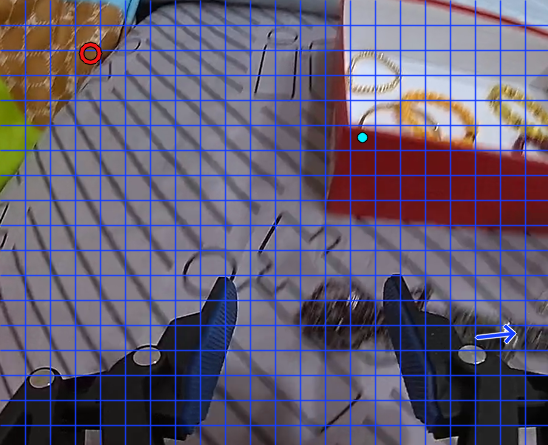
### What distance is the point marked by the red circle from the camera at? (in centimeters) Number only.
29.4

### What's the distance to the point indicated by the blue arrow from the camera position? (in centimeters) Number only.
15.2

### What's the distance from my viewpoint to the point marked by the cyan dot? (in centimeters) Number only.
15.0

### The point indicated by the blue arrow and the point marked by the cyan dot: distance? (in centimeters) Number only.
12.2

